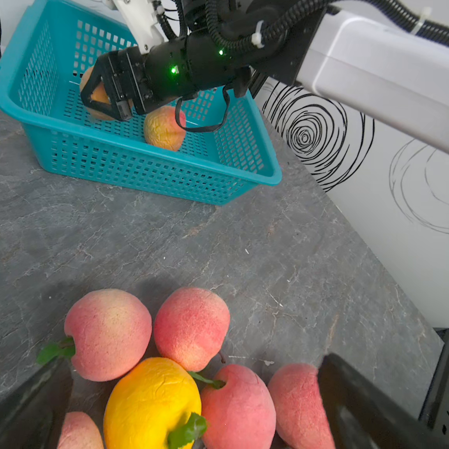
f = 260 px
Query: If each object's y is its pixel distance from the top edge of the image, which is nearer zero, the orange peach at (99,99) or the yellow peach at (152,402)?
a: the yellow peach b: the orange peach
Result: b
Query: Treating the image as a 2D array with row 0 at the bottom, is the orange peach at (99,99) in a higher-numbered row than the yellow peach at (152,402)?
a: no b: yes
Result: b
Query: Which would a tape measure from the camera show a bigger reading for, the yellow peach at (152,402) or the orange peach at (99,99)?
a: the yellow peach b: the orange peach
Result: b
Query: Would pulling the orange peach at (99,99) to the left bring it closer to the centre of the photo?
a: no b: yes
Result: a
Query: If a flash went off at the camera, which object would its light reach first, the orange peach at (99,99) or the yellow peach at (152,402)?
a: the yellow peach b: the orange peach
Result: a
